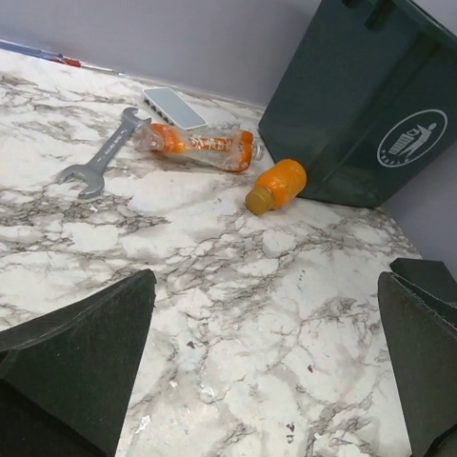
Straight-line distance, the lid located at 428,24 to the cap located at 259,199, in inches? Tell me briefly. Roughly 12.7 in.
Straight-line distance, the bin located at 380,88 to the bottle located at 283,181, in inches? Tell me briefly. Roughly 7.8 in.
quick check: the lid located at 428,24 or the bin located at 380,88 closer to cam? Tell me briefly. Should be the lid.
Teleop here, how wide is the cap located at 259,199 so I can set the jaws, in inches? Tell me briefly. My estimate is 1.8 in.
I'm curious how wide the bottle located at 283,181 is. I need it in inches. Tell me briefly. roughly 2.5 in
